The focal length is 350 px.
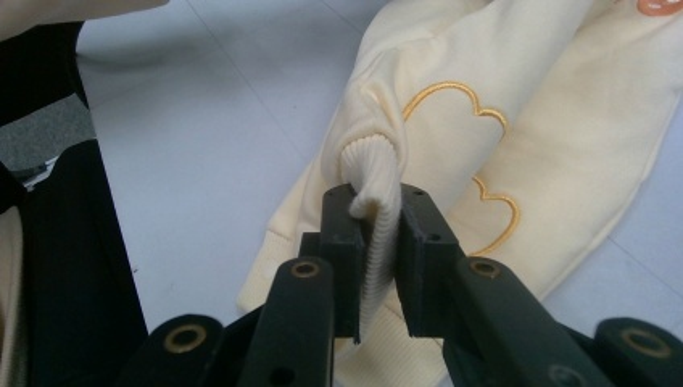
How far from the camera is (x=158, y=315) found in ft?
0.557

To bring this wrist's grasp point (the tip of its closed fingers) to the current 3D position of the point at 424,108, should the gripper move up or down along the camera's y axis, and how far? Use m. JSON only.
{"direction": "up", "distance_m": 0.043}

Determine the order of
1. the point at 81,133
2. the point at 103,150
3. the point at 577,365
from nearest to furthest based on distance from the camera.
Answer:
the point at 577,365, the point at 103,150, the point at 81,133

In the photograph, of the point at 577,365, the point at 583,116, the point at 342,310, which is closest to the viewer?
the point at 577,365

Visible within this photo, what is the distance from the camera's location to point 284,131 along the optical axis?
22.3 centimetres

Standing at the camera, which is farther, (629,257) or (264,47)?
(264,47)

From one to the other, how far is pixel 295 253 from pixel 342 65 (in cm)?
14.4

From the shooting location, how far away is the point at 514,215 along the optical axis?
166 mm

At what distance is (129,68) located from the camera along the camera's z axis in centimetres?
27.9

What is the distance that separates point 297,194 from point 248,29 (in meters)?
0.171

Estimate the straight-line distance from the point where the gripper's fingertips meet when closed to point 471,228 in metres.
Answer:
0.077

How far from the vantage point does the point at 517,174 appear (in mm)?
175

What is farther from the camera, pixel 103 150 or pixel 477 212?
pixel 103 150

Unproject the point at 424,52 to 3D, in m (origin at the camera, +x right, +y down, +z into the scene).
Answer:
(0.037, -0.062, 0.155)

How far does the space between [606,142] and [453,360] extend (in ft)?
0.534

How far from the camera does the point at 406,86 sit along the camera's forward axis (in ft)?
0.490

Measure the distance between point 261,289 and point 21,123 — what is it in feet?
5.325

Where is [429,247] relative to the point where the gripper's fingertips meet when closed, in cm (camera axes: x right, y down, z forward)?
(1.0, 0.5, -3.7)

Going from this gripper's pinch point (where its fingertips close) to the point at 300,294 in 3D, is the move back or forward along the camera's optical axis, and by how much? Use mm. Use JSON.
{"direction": "back", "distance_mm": 49}

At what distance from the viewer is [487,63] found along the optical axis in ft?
0.501

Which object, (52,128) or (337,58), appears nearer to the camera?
(337,58)

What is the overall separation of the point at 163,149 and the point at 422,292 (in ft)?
0.681

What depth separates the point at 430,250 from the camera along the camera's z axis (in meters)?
0.076

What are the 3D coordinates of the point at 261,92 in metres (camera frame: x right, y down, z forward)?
(-0.055, -0.070, 0.244)

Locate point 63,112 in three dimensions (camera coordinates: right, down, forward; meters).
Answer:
(-1.027, -0.300, 1.287)

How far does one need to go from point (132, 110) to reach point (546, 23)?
26.2cm

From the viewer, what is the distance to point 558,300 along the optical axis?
0.149m
